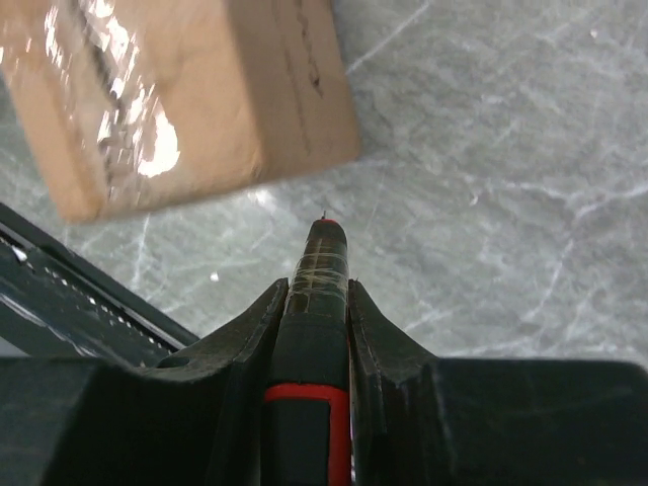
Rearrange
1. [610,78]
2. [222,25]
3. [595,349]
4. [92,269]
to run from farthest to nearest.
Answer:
[92,269] > [595,349] > [610,78] > [222,25]

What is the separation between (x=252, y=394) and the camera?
0.081m

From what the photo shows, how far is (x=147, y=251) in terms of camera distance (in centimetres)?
41.8

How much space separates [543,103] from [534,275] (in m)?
0.148

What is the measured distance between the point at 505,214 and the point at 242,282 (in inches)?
10.22

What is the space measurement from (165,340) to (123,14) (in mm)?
375

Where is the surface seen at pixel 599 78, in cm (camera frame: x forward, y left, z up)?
(31.1, -21.2, 12.8)

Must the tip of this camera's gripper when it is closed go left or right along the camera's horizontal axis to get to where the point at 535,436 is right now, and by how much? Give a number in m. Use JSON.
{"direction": "right", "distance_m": 0.021}

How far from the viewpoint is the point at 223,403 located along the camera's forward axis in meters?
0.061

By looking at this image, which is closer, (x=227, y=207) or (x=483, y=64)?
(x=483, y=64)

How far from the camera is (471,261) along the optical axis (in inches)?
14.26

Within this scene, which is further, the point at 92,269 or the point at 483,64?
the point at 92,269

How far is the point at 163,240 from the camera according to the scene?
1.350 feet

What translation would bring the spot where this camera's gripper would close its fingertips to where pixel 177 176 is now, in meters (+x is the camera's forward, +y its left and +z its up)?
(0.004, 0.054, 0.043)

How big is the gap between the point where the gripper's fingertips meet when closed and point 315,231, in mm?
37

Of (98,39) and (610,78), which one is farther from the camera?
(610,78)

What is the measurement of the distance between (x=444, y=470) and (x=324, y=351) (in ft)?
0.215

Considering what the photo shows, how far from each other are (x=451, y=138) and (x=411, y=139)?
0.033m

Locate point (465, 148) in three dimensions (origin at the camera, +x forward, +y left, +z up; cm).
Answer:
(34.0, -11.5, 7.9)

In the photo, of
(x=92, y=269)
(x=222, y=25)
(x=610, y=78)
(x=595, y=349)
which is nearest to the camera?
(x=222, y=25)

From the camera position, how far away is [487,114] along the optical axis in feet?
1.085

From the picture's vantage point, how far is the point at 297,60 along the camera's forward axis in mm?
209

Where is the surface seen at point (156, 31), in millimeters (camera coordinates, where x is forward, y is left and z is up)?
(141, 62, 74)

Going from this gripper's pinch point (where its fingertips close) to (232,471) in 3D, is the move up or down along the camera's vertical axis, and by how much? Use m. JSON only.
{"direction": "down", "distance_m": 0.024}

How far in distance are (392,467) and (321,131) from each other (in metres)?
0.207

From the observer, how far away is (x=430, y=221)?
360 mm

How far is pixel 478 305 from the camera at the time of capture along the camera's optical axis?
371 millimetres
